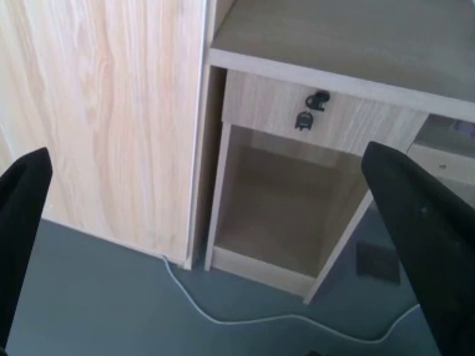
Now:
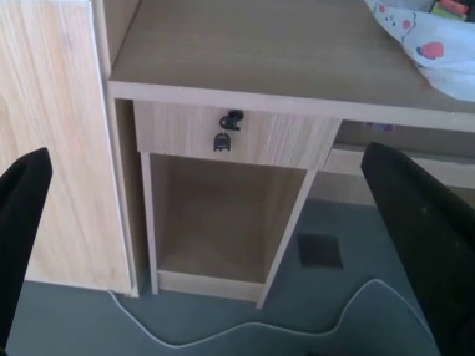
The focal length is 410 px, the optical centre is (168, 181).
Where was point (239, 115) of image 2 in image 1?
[326, 96]
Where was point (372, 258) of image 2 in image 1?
hidden
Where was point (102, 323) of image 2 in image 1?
[153, 286]
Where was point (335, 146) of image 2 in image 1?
[417, 141]
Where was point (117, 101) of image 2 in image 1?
[213, 68]
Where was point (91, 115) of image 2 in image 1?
[187, 78]
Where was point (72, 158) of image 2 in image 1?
[160, 119]
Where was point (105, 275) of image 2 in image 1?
[164, 241]
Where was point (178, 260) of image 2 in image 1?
[236, 240]
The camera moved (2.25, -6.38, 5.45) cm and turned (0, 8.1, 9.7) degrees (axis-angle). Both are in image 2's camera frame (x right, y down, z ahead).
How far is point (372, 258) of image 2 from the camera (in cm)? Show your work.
Same point in image 1: hidden, so can't triangulate
Depth ~ 117.1 cm
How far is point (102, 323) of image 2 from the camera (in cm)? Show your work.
Same point in image 1: (153, 286)
Lens distortion: small
With the camera's turn undone = (153, 286) rotated by (0, -8.1, -9.7) degrees = (113, 293)
Parallax in y = 293 - 323 = -30 px
Pixels from centre = 293 - 181 = 112 px
Depth = (focal length * move down - pixels from centre * move ahead) / parallax = (410 * (-6.38) - 112 * 5.45) / (-30) = (-2615.8 - 610.4) / (-30) = -3226.2 / (-30) = 107.5 cm
